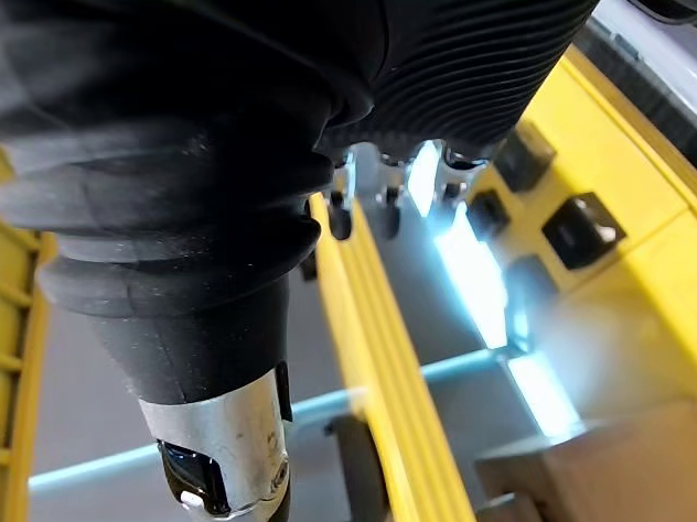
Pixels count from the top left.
**I'm trying to tell which is farther from the camera, the surface at (x=387, y=63) or the surface at (x=405, y=137).**
surface at (x=405, y=137)

**How far is the surface at (x=191, y=469) from where the picture was taken in cm? Just the number.**
8.1

**Report the depth value at the surface at (x=463, y=23). [cm] Just the number.**
6.6

**Checking: how far is the surface at (x=382, y=196) from my camera right now in cm? Just the number.**
18.8

**Find the depth of the surface at (x=238, y=499). [cm] Just the number.**
8.7

**need distance the surface at (x=238, y=499) to the surface at (x=405, y=137)
[cm] Just the number.**
11.3

